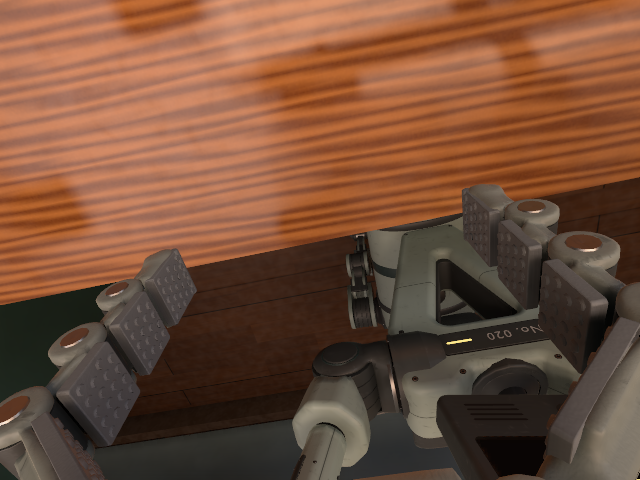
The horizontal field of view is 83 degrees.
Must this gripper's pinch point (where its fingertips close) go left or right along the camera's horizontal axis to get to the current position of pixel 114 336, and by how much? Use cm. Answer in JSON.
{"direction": "left", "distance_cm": 6.3}

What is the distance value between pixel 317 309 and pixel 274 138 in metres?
1.385

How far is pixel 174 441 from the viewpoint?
2139 mm

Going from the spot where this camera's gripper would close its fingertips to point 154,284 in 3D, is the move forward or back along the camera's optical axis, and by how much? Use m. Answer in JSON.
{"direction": "back", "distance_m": 0.019}

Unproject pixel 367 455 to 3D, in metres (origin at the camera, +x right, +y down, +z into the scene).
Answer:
(0.240, 1.088, 1.816)

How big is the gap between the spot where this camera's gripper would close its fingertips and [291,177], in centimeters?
29.7

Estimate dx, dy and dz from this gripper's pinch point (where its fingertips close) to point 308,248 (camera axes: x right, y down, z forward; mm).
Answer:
(-50, 36, 1418)

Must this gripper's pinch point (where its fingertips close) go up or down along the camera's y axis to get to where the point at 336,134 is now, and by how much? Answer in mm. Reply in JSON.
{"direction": "up", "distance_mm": 122}

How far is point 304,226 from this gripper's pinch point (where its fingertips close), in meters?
0.317

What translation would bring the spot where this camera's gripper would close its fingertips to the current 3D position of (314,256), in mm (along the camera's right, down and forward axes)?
(-24, 72, 1436)

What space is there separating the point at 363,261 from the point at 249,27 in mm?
845

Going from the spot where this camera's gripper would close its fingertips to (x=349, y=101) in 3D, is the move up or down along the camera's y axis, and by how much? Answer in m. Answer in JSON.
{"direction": "up", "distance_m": 0.153}

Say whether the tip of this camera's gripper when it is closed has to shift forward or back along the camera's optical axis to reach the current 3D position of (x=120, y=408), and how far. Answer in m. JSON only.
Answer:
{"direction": "back", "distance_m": 0.048}

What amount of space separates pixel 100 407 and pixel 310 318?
1687 millimetres

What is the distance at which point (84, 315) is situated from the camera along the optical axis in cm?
140.1

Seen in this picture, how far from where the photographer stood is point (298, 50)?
372 millimetres

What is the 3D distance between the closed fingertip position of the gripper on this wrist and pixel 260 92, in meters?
0.297

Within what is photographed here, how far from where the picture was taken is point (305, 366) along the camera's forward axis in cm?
189.9

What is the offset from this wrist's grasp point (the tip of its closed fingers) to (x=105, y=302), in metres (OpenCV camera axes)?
(-0.072, 0.020, -0.029)

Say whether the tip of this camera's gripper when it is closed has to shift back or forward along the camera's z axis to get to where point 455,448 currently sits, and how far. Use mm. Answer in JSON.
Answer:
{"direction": "forward", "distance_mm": 177}
